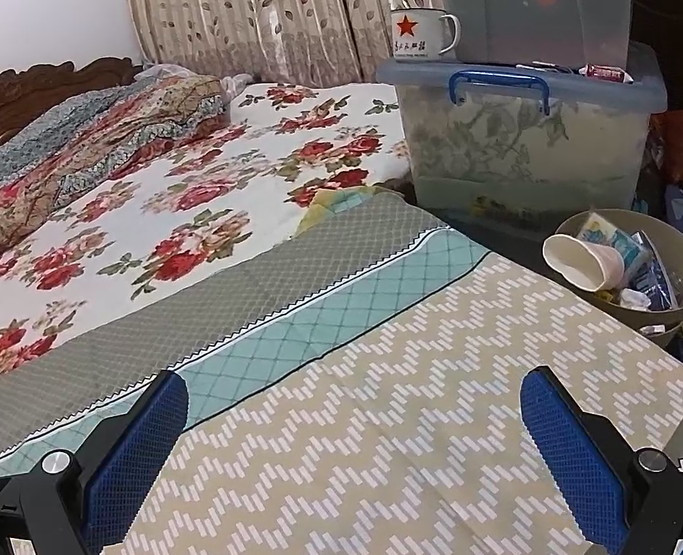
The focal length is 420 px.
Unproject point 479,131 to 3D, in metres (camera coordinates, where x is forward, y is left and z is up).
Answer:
(0.598, -0.214, 0.226)

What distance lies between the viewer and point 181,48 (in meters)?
1.839

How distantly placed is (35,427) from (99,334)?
0.535ft

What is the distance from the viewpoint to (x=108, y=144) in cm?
136.2

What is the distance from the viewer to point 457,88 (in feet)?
1.784

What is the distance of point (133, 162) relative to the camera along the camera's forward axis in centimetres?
134.1

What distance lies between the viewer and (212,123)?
1444mm

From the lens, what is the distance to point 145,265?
2.455 ft

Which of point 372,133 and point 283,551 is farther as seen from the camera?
point 372,133

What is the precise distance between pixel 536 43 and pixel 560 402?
0.625 m

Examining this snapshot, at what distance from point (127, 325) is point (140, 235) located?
0.454m

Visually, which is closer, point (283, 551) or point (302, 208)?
point (283, 551)

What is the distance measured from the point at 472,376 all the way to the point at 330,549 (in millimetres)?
184

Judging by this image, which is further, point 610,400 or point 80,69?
point 80,69

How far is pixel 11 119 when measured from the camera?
5.091 ft

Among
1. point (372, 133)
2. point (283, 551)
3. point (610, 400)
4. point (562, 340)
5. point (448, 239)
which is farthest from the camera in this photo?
point (372, 133)

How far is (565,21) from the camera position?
18.33 inches

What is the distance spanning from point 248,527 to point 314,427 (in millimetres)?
99

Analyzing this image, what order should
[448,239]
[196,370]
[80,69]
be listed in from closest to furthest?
[196,370], [448,239], [80,69]

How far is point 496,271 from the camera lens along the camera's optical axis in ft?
1.438

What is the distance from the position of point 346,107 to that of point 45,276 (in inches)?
39.34

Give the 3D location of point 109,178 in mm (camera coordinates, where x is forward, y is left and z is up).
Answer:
(1289, 825, 340)

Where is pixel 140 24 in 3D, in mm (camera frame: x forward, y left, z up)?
(1911, 1193, 1455)
